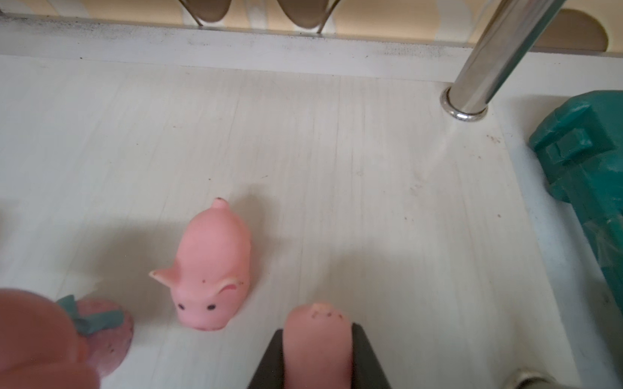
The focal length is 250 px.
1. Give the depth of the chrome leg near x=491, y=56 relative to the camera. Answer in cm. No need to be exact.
About 14 cm.
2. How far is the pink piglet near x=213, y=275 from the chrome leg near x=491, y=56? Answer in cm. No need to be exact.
About 18 cm.
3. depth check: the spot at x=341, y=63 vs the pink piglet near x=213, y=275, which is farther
The spot at x=341, y=63.
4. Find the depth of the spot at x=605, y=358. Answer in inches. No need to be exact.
About 6 in.
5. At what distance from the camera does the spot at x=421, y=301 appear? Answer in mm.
About 124 mm.
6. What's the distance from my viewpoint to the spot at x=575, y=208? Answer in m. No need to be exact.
About 0.19 m.
